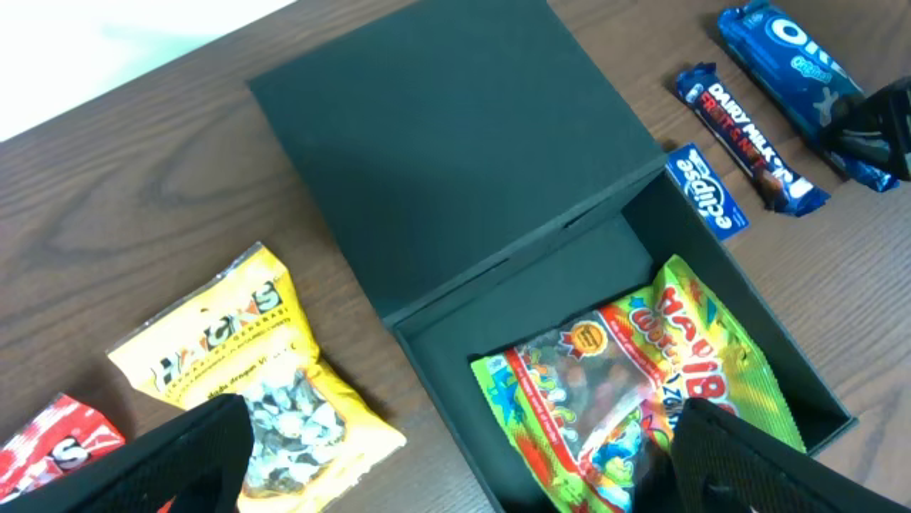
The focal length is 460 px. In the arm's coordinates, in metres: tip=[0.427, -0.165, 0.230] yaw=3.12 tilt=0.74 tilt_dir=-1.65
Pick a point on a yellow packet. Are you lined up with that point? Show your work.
Yellow packet: pixel (225, 344)
Going straight down, the gripper lands at: (440, 403)
Gap right in the image ≈ -0.131 m
Gap up in the image ≈ 0.031 m
Image right, in the arm's axes = (cos(yaw), sin(yaw)) = (cos(3.12), sin(3.12)) = (-1.000, 0.022)
Image up, in the arm's axes = (-sin(yaw), cos(yaw)) = (-0.022, -1.000)
Move = gap right * image right + gap up * image up = -0.131 * (-1.000, 0.022) + 0.031 * (-0.022, -1.000) = (0.130, -0.034) m
Target = tip + move = (0.427, -0.165) + (0.130, -0.034) = (0.557, -0.199) m
Distance to move = sqrt(0.130^2 + (-0.034)^2) = 0.134 m
Lined up (within 0.02 m)? 0.134 >= 0.02, so no
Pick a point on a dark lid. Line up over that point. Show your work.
Dark lid: pixel (457, 127)
Going straight down, the gripper lands at: (440, 403)
Gap right in the image ≈ 0.007 m
Gap up in the image ≈ 0.161 m
Image right, in the arm's axes = (cos(yaw), sin(yaw)) = (cos(3.12), sin(3.12)) = (-1.000, 0.022)
Image up, in the arm's axes = (-sin(yaw), cos(yaw)) = (-0.022, -1.000)
Move = gap right * image right + gap up * image up = 0.007 * (-1.000, 0.022) + 0.161 * (-0.022, -1.000) = (-0.011, -0.161) m
Target = tip + move = (0.427, -0.165) + (-0.011, -0.161) = (0.416, -0.326) m
Distance to move = sqrt((-0.011)^2 + (-0.161)^2) = 0.161 m
Lined up before moving (within 0.02 m)? 0.161 >= 0.02, so no
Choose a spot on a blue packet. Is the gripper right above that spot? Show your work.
Blue packet: pixel (799, 73)
Going straight down, the gripper lands at: (440, 403)
Gap right in the image ≈ 0.281 m
Gap up in the image ≈ 0.252 m
Image right, in the arm's axes = (cos(yaw), sin(yaw)) = (cos(3.12), sin(3.12)) = (-1.000, 0.022)
Image up, in the arm's axes = (-sin(yaw), cos(yaw)) = (-0.022, -1.000)
Move = gap right * image right + gap up * image up = 0.281 * (-1.000, 0.022) + 0.252 * (-0.022, -1.000) = (-0.287, -0.246) m
Target = tip + move = (0.427, -0.165) + (-0.287, -0.246) = (0.140, -0.411) m
Distance to move = sqrt((-0.287)^2 + (-0.246)^2) = 0.378 m
Lined up (within 0.02 m)? 0.378 >= 0.02, so no
